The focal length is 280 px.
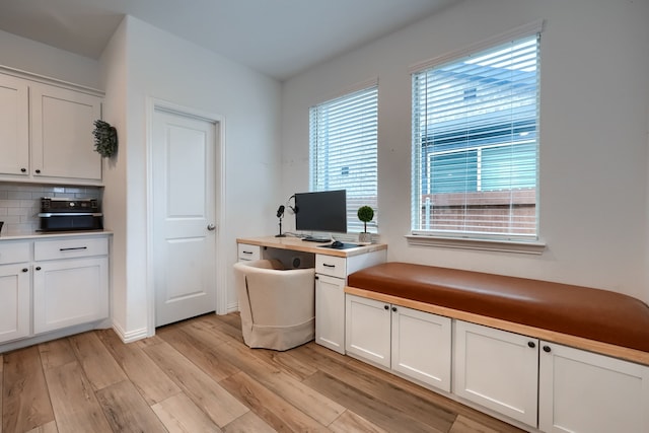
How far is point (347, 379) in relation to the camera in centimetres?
192

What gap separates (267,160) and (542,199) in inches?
110

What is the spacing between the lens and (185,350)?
90.6 inches

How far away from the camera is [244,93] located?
3.30 meters

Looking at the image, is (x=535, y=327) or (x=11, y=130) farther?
(x=11, y=130)

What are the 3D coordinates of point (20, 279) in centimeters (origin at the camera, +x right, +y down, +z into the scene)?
(-244, 50, 227)

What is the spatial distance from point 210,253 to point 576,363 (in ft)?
9.86

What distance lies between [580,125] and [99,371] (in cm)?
361

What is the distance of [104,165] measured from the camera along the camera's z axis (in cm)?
285

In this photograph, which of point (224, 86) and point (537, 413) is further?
point (224, 86)

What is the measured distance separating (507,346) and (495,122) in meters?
1.58

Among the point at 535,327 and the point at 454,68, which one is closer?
the point at 535,327

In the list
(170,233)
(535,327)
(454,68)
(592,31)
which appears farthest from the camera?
(170,233)

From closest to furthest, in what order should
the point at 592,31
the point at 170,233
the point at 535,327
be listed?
1. the point at 535,327
2. the point at 592,31
3. the point at 170,233

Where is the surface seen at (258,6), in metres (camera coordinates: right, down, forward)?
(-0.54, -1.72, 2.31)

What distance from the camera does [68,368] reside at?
2016 millimetres

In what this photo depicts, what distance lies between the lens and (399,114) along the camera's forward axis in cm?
262

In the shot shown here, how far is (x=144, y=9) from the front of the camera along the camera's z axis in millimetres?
2318

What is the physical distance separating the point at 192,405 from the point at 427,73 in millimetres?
2997

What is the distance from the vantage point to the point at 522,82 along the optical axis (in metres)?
2.02

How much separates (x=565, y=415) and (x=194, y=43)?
3.93 metres

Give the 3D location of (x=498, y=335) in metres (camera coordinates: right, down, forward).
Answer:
(0.94, 0.64, 1.54)

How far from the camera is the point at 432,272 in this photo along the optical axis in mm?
2123
